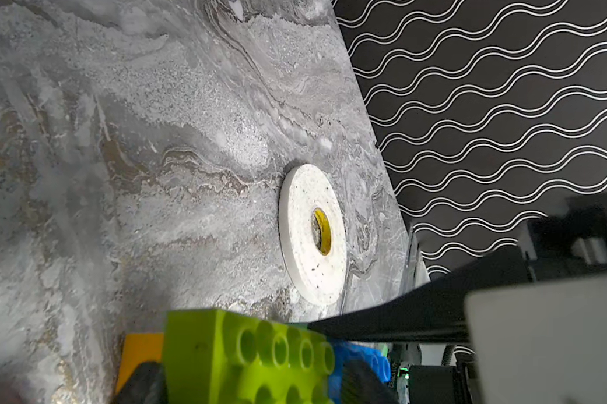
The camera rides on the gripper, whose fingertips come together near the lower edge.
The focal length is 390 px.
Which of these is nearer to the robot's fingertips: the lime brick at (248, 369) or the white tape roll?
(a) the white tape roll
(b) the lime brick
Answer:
b
